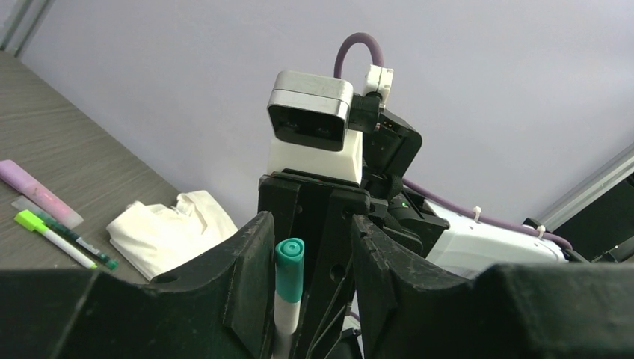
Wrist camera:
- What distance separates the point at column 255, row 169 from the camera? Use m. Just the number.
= 0.671
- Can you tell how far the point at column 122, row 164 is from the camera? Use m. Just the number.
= 0.586
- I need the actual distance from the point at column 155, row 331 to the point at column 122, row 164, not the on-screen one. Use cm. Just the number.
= 63.6
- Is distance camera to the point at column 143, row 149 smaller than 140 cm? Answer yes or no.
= yes
